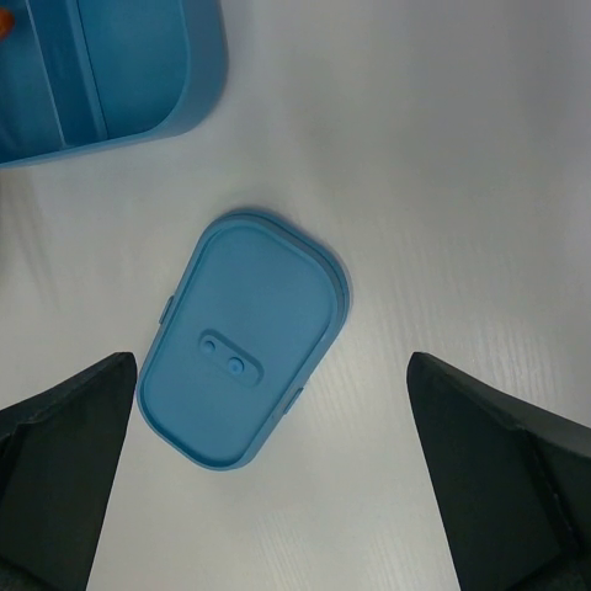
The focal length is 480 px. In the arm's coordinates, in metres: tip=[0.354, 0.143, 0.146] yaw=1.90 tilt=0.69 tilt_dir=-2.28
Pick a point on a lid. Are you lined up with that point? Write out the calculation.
Lid: at (244, 339)
Spot straight below the gripper: (367, 272)
Gap right in the image ≈ -0.073 m
Gap up in the image ≈ -0.047 m
Image right, in the arm's axes = (cos(yaw), sin(yaw)) = (cos(1.90), sin(1.90)) = (-0.323, 0.946)
Image up, in the arm's axes = (-sin(yaw), cos(yaw)) = (-0.946, -0.323)
Move = gap right × image right + gap up × image up = -0.073 × (-0.323, 0.946) + (-0.047) × (-0.946, -0.323) = (0.068, -0.054) m
New position = tip + move = (0.354, 0.143) + (0.068, -0.054) = (0.422, 0.089) m
Distance to move = √(0.068² + (-0.054)²) = 0.087 m
Lined up (within 0.02 m)? 0.087 ≥ 0.02, so no
